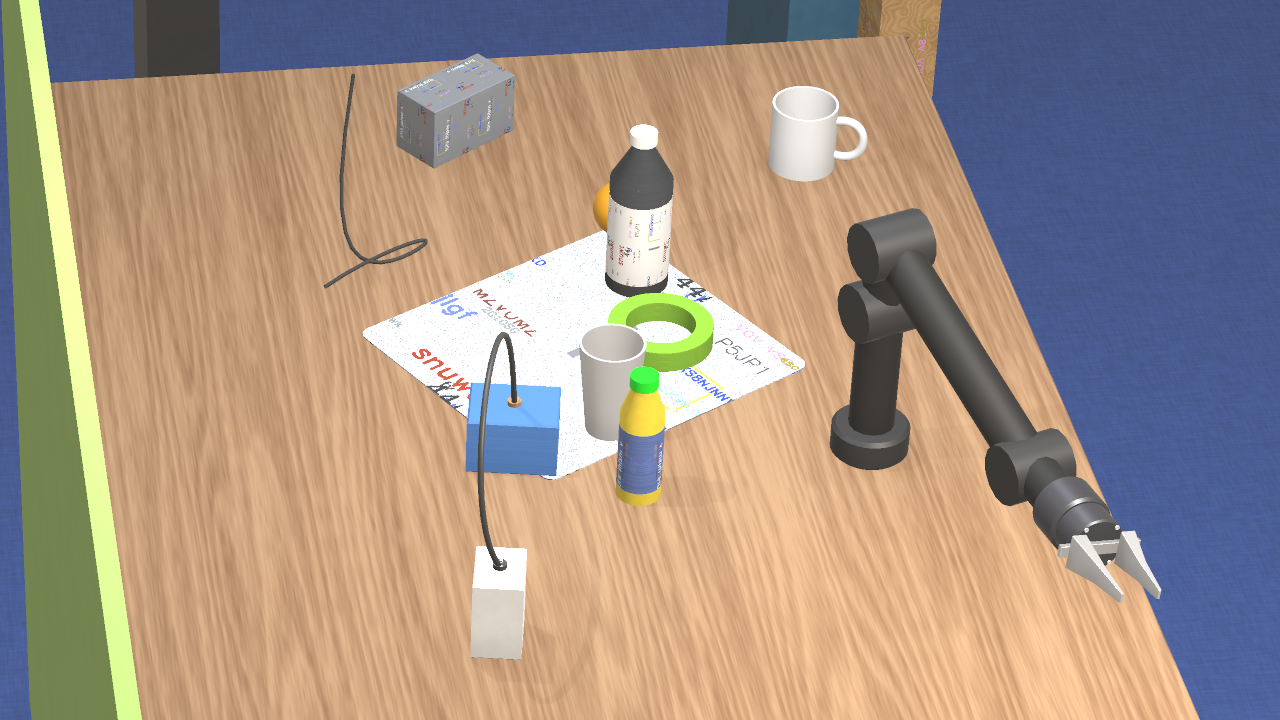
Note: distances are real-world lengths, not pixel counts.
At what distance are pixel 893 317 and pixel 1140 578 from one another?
428 millimetres

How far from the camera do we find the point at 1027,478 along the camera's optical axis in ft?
14.967

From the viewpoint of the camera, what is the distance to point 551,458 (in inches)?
187.35

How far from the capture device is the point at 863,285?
4.708 meters

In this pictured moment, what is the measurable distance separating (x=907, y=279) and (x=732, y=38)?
2.422 metres

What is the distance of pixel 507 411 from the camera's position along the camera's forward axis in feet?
15.593

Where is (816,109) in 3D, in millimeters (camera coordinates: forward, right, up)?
(5283, 203, 287)

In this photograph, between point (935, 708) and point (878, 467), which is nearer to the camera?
point (935, 708)

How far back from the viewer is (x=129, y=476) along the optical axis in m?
4.743

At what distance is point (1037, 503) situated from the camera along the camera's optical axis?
4525mm

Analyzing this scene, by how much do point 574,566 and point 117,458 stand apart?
1.640 feet

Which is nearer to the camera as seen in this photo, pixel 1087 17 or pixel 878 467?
pixel 878 467

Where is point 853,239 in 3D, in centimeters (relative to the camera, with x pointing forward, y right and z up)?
(468.0, 21.7, 12.3)

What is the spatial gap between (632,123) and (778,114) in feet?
0.665

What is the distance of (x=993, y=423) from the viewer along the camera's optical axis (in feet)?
15.082

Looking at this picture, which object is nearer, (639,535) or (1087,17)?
(639,535)

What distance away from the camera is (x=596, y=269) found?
5.089 m
